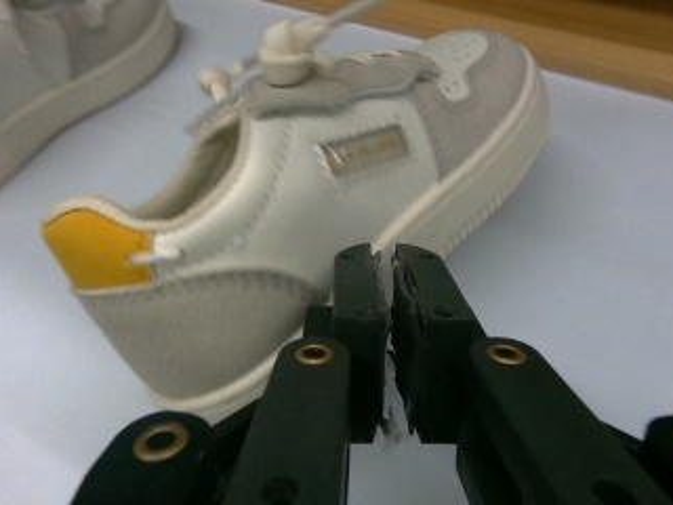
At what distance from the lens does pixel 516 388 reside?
6.2 cm

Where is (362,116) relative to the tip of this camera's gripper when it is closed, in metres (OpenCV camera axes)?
(-0.003, -0.041, 0.005)

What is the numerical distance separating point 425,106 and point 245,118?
55 millimetres

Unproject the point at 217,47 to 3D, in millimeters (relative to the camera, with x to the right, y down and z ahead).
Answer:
(-67, -115, 256)

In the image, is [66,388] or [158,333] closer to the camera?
[158,333]

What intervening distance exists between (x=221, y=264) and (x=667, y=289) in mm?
152

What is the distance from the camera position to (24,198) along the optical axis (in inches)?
8.00

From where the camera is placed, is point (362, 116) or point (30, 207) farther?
point (30, 207)

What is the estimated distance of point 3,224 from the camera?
0.196m

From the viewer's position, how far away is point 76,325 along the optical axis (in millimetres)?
166

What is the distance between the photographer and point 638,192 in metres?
0.179

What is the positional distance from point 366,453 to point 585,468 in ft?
0.306

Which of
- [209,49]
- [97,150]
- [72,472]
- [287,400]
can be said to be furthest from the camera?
[209,49]

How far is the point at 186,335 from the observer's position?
11.0 centimetres

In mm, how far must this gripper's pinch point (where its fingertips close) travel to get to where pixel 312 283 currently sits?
17

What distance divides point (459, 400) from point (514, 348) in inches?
0.53

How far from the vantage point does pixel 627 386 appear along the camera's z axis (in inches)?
5.52

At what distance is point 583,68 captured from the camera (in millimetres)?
216

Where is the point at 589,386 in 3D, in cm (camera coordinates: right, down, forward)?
(7.9, 4.2, 14.1)

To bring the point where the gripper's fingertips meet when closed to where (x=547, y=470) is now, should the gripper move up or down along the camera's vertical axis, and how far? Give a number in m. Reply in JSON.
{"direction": "down", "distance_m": 0.017}

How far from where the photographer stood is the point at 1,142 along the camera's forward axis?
0.203 metres

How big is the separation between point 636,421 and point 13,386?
0.655 ft

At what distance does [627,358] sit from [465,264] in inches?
2.34

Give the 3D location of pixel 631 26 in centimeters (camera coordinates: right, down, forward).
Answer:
(15.3, -11.7, 23.2)

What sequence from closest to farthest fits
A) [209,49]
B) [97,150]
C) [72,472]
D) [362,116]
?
[362,116], [72,472], [97,150], [209,49]

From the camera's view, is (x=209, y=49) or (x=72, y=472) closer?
(x=72, y=472)

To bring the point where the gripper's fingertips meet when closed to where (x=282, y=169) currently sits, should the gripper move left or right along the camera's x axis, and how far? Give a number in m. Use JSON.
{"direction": "left", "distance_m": 0.022}
